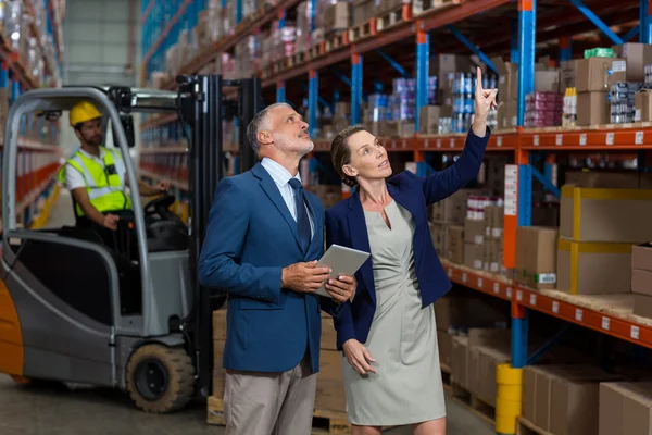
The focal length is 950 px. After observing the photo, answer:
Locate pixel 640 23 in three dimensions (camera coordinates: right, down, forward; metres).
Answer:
(2.00, -1.23, 6.07)

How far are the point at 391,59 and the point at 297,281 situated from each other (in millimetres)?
5867

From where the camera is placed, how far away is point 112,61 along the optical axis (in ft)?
133

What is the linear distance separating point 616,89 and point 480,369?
89.9 inches

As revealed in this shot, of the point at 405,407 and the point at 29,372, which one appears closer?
the point at 405,407

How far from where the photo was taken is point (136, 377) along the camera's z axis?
6.07 meters

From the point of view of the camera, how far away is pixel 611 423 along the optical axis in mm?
4488

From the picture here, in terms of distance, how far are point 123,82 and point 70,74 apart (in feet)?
7.35

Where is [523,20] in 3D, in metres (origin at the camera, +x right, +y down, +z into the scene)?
(1.11, -1.11, 5.35)

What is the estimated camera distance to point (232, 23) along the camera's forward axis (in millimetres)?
13539

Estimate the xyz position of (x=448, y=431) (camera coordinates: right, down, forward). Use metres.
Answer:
(0.74, 1.30, 5.80)

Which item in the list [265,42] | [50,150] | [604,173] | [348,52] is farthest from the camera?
[50,150]

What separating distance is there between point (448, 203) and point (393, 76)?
511cm

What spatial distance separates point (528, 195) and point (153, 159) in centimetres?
2337

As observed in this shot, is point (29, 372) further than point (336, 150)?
Yes

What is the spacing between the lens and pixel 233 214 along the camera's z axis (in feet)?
10.4

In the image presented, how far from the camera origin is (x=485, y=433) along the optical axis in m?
5.77

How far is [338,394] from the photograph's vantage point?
564 centimetres

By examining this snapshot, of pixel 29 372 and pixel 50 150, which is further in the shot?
pixel 50 150

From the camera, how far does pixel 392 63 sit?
8398mm

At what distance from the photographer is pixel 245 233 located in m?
3.22

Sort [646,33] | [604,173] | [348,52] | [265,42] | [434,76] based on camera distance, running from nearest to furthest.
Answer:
[604,173]
[646,33]
[434,76]
[348,52]
[265,42]

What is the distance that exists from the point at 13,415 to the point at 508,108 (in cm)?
365
